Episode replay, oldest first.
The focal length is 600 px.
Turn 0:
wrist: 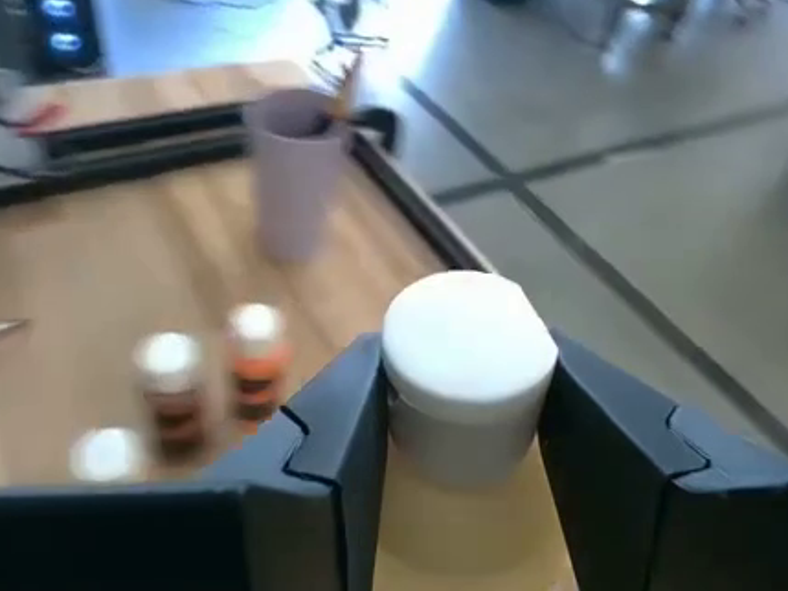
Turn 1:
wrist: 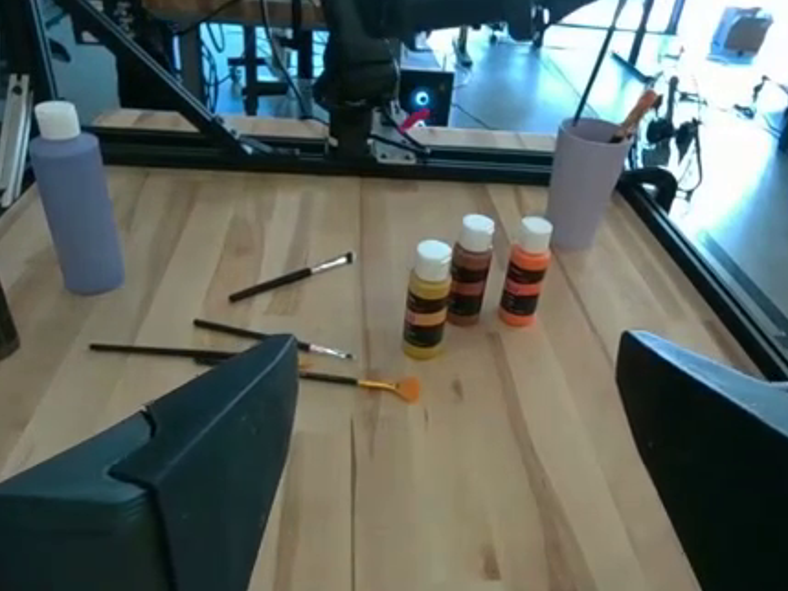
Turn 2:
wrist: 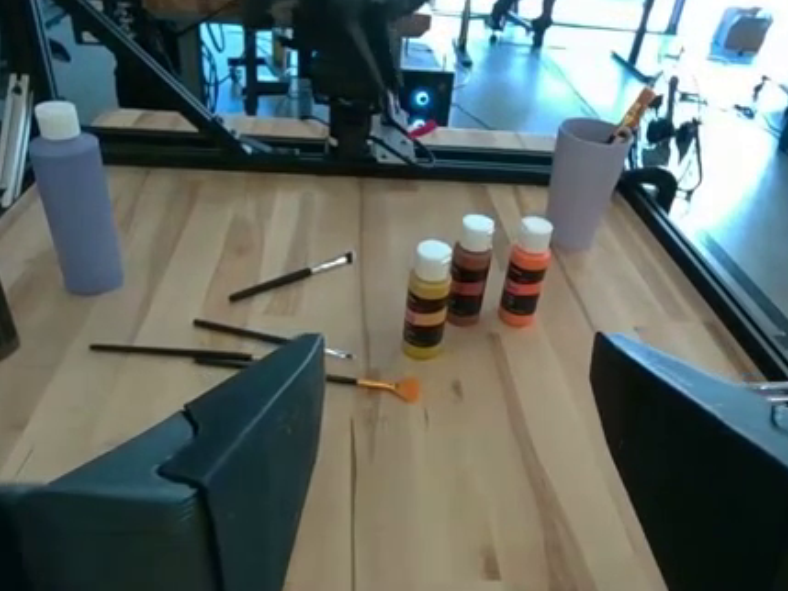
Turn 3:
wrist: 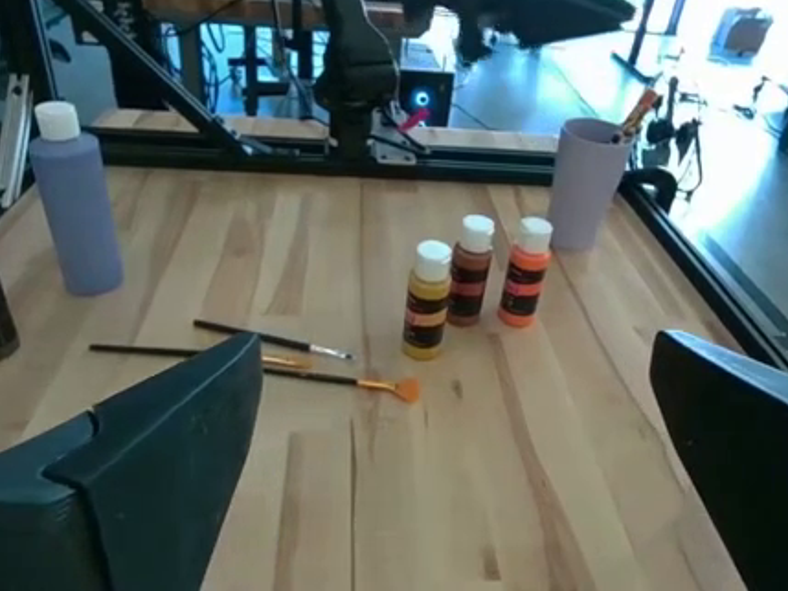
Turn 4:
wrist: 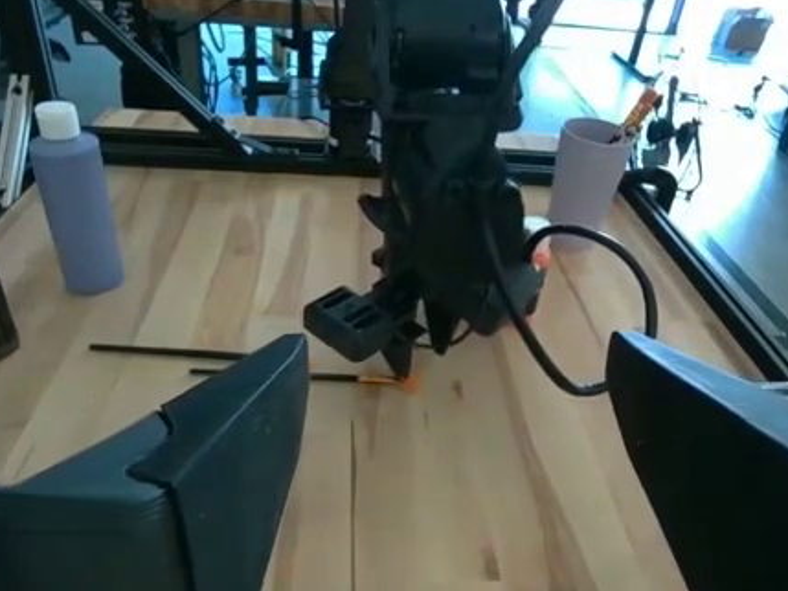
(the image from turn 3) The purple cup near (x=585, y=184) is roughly 6.5 cm across.
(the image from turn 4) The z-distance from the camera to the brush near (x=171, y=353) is 47.1 cm.
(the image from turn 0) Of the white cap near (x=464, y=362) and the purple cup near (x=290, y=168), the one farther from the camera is the purple cup.
